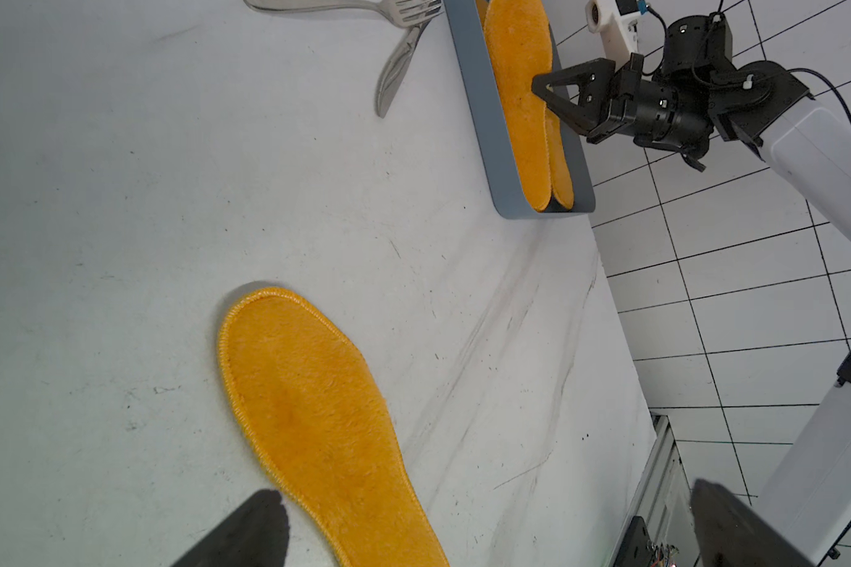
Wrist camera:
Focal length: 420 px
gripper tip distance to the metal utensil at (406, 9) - 41.6 centimeters
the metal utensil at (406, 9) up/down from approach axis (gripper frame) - up: 11.4 centimeters
